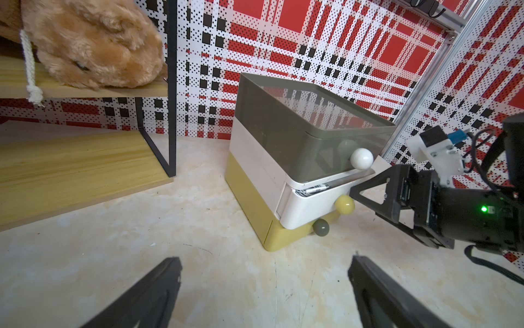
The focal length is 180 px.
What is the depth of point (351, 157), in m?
0.260
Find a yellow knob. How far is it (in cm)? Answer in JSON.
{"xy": [344, 203], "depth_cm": 28.7}
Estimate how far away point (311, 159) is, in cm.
21.5
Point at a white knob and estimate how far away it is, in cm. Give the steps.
Pixel: (361, 158)
Edges: (357, 168), (366, 149)
Size in the image = √((366 - 357)² + (168 - 149)²) = 21 px
Actual size ≈ 2.7 cm
Distance = focal length · actual size / size in the image = 180 · 2.7 / 21 = 23.1 cm
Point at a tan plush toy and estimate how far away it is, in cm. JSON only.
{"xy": [97, 40], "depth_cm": 18.1}
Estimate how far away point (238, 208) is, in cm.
36.7
